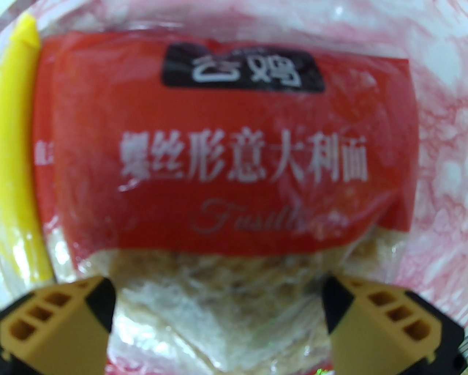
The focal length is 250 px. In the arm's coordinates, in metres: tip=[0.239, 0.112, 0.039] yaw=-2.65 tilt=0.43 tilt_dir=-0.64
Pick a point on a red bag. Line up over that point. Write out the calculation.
Red bag: at (226, 154)
Going straight down, the gripper lands at: (224, 298)
Offset right in the picture ≈ 0.003 m
Offset up in the picture ≈ 0.057 m
Picture right, in the arm's axes = (cos(yaw), sin(yaw)) = (cos(-2.65), sin(-2.65)) = (-0.882, -0.472)
Picture up, in the arm's axes = (-sin(yaw), cos(yaw)) = (0.472, -0.882)
Move = offset right * picture right + offset up * picture up = 0.003 * (-0.882, -0.472) + 0.057 * (0.472, -0.882) = (0.024, -0.052) m
Goal = tip + move = (0.239, 0.112) + (0.024, -0.052) = (0.263, 0.060) m
Distance to move = sqrt(0.024^2 + (-0.052)^2) = 0.057 m
Lined up before the move (within 0.02 m)? 0.057 >= 0.02, so no
